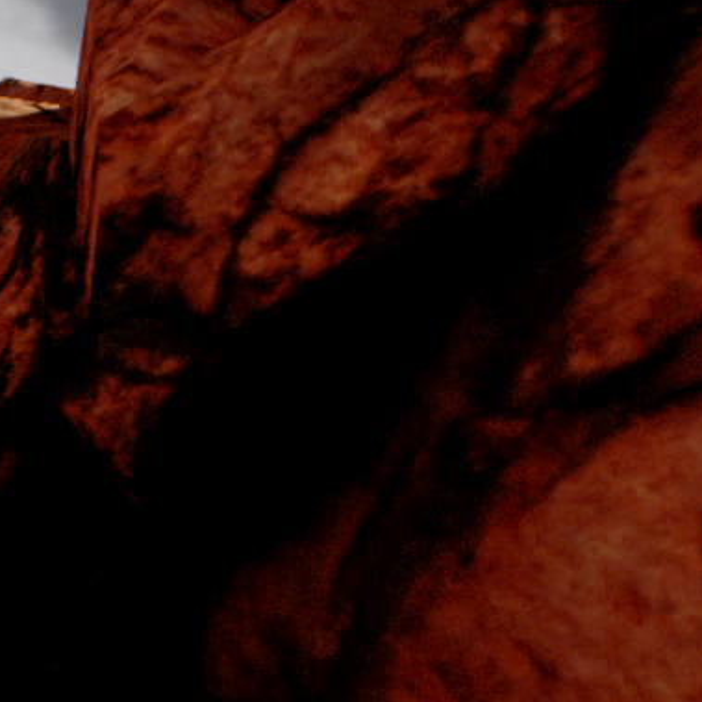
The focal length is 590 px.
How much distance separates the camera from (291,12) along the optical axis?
488 centimetres

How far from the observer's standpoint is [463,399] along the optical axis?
4462 millimetres

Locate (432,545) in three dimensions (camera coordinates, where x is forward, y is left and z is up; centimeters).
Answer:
(423, -62, -146)

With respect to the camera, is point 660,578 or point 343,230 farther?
point 343,230

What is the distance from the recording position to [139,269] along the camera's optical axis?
523cm

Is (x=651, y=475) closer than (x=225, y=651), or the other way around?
(x=651, y=475)

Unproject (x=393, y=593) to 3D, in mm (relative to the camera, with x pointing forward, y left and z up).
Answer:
(4340, -339, -1869)

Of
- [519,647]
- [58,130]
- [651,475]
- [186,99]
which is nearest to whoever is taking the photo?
[651,475]

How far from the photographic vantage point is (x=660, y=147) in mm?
3907

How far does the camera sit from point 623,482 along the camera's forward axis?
3363 millimetres

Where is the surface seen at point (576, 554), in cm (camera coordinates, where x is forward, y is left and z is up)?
(342, -142, -127)

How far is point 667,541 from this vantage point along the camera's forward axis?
306 centimetres

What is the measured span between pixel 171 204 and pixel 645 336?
3762 millimetres

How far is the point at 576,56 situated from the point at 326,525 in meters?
4.01

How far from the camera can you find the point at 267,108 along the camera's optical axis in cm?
493

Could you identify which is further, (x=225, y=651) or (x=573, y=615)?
(x=225, y=651)

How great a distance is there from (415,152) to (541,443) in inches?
84.7

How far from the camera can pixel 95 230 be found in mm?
5515

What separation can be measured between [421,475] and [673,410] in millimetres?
1939

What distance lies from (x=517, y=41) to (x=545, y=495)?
2985mm

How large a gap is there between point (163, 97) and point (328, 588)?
4.17m

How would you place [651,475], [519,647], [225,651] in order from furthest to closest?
[225,651] > [519,647] > [651,475]

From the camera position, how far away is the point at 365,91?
15.3 ft
